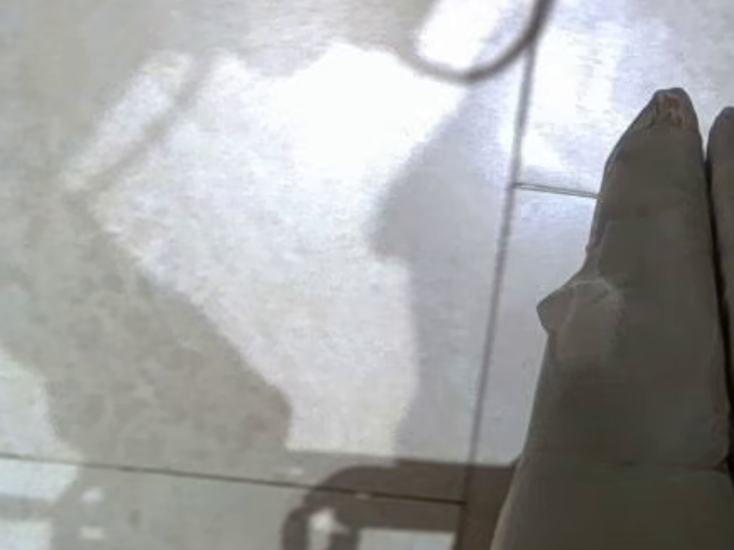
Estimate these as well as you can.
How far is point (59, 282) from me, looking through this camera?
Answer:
approx. 68.9 centimetres
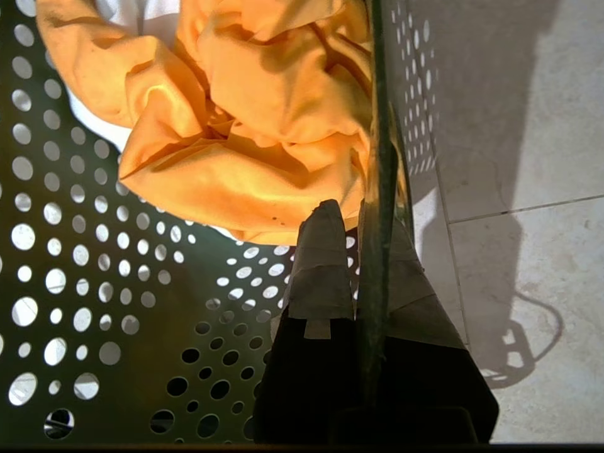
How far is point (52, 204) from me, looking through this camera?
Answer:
approx. 30.2 centimetres
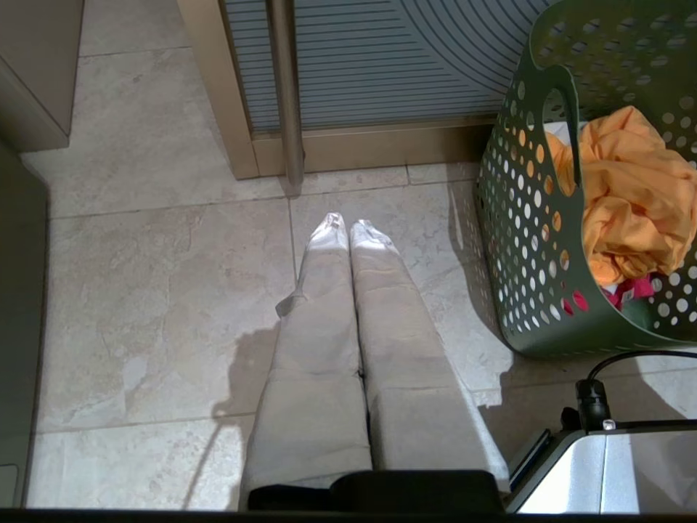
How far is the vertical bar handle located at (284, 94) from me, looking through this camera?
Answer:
approx. 52.3 centimetres
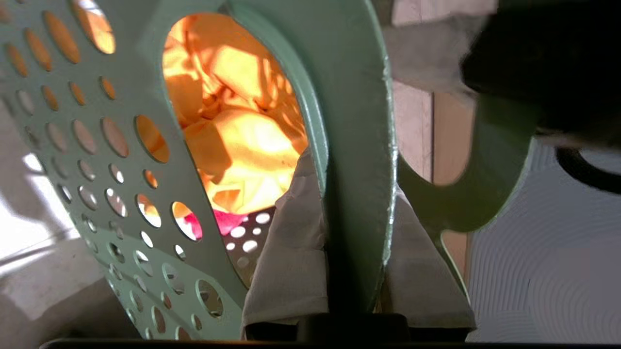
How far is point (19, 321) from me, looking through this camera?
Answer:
approx. 35.5 centimetres
